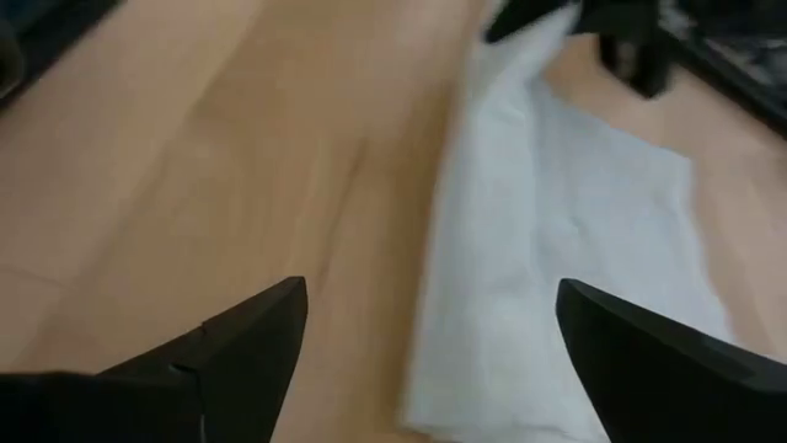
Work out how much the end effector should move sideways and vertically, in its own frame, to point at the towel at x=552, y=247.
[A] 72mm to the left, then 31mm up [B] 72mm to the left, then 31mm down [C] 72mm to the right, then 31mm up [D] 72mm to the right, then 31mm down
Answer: [D]
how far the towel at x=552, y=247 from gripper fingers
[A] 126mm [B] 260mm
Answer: [A]
